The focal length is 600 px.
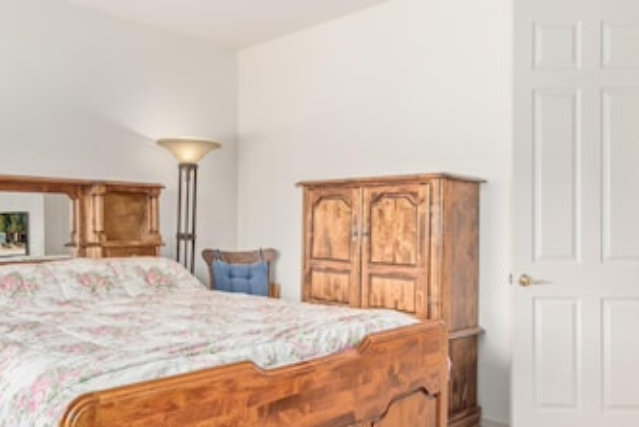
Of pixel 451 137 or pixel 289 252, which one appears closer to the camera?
pixel 451 137

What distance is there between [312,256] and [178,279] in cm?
99

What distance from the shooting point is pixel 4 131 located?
145 inches

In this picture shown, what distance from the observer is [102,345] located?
2.03 meters

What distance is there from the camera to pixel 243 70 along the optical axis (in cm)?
543

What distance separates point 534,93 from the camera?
3.75 metres

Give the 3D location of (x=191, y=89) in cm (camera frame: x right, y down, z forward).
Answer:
(-110, -105, 499)

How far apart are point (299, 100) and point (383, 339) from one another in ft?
9.75

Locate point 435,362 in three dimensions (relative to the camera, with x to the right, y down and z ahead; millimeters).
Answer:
(487, 655, 2754)

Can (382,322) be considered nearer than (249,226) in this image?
Yes

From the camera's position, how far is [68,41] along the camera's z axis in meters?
4.07

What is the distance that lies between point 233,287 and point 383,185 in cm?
154

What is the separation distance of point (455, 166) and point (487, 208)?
1.16 ft

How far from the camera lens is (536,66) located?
3747 mm

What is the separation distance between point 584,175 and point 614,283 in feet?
2.04

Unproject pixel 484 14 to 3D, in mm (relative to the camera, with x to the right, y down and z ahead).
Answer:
(993, -1250, 4066)

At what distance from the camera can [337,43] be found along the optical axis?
189 inches

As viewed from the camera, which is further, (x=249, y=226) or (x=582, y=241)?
(x=249, y=226)

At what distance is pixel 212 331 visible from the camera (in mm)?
2378

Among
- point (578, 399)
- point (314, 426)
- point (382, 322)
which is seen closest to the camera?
point (314, 426)

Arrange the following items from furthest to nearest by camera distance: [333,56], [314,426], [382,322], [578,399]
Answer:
[333,56], [578,399], [382,322], [314,426]

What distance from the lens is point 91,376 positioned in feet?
5.07

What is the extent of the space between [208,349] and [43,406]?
61 centimetres
